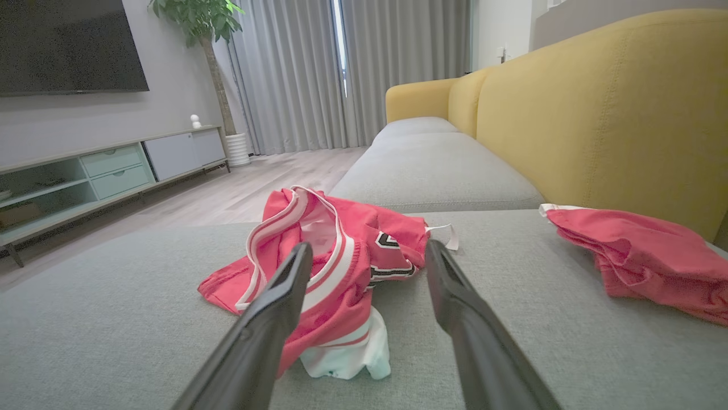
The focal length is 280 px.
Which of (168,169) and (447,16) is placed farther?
(447,16)

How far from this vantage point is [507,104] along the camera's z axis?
0.99m

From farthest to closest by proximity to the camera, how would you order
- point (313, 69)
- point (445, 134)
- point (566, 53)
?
point (313, 69) → point (445, 134) → point (566, 53)

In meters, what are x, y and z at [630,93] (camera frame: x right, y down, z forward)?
(0.468, -0.235, 0.470)

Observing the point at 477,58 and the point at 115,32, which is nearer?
the point at 115,32

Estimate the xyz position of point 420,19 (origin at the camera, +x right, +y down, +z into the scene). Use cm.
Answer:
(63.0, -236.6, 312.8)

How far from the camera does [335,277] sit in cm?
21.0

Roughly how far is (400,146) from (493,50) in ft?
5.71

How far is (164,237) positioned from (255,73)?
3860 mm

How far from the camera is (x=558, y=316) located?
241 millimetres

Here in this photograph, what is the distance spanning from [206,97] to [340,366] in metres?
3.80

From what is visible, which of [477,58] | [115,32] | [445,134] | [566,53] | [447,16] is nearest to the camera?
[566,53]

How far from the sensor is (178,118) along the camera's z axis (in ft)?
9.17

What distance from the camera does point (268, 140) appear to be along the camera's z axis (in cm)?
395.3

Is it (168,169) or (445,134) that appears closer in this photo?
(445,134)

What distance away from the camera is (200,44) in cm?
306.6

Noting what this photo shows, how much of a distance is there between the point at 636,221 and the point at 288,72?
4038 mm

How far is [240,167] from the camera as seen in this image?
327.2 centimetres

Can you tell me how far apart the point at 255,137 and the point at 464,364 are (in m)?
4.40

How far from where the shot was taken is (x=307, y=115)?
3754mm

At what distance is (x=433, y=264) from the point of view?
97 millimetres

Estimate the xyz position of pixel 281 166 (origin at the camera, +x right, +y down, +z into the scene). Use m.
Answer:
(-0.915, -0.670, 3.077)

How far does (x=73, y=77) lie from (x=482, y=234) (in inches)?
110.18
